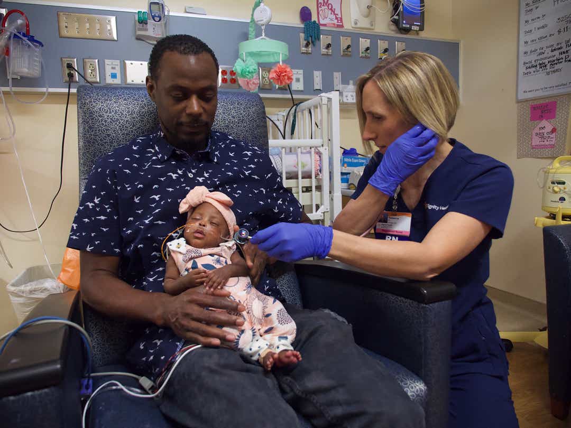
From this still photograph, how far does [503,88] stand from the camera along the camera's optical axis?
99.9 inches

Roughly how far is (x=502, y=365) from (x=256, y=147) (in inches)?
39.4

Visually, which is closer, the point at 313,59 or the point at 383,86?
the point at 383,86

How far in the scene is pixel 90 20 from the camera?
2.04 metres

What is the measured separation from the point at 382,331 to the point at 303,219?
50 centimetres

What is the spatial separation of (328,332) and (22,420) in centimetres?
62

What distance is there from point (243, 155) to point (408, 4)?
2065mm

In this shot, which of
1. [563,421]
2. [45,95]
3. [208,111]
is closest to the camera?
[208,111]

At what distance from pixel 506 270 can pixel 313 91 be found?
5.57 feet

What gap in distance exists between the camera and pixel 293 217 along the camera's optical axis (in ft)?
4.40

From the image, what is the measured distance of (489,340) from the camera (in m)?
1.04

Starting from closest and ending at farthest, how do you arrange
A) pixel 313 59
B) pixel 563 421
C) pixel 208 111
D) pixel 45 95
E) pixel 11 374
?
pixel 11 374, pixel 208 111, pixel 563 421, pixel 45 95, pixel 313 59

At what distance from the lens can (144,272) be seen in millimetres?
1122

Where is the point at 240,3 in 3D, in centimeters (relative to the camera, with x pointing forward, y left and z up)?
(238, 27, 125)

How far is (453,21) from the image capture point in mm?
2922

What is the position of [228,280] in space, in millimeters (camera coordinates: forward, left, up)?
(1007, 144, -168)

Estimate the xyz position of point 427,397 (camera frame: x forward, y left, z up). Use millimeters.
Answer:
(913, -323, -418)

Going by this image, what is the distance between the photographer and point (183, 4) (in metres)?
2.27

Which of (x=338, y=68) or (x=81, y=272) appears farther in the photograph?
(x=338, y=68)

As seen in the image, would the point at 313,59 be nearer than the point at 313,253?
No

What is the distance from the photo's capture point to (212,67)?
1.15 meters

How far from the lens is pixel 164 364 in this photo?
891mm

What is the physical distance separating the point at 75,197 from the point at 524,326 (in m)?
2.64
